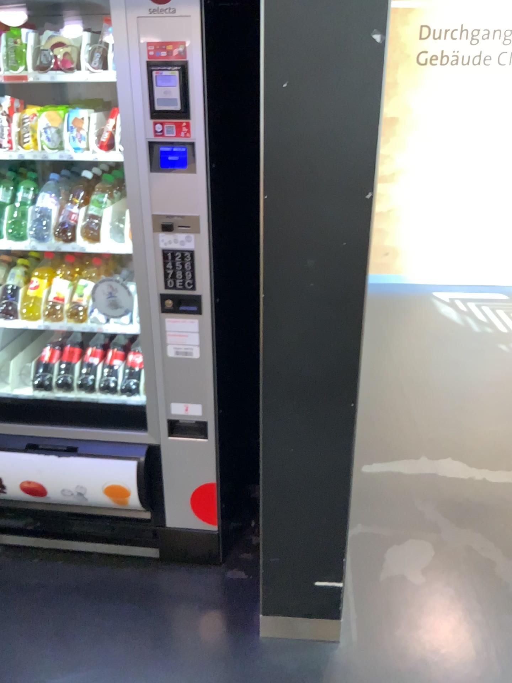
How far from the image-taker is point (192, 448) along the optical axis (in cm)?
184

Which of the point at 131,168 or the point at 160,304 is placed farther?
the point at 160,304

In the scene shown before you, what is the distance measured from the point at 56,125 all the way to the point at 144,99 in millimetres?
391

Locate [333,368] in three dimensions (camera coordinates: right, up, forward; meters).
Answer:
(0.19, -0.08, 1.40)

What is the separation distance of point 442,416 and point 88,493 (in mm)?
1831

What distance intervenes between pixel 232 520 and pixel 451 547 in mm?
812

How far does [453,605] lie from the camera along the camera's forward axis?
1869mm

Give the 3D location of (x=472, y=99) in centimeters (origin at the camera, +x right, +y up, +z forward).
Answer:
(163, 176, 429)

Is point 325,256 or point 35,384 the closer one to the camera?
point 325,256

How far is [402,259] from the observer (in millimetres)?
4848

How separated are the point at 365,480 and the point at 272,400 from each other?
3.95 feet

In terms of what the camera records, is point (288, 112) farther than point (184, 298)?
No

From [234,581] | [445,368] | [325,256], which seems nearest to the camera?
[325,256]

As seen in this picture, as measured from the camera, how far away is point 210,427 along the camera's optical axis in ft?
6.12

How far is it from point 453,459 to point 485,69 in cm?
306

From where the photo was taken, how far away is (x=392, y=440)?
2742 mm

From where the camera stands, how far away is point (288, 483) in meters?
1.54

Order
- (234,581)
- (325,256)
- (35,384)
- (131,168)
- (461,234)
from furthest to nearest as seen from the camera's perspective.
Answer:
(461,234), (35,384), (234,581), (131,168), (325,256)

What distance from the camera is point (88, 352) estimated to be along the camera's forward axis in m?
2.03

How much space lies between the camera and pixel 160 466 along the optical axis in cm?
186

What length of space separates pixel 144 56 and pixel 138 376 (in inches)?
39.6

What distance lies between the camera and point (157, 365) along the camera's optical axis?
5.63ft

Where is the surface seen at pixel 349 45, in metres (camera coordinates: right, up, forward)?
(0.18, 0.56, 1.11)
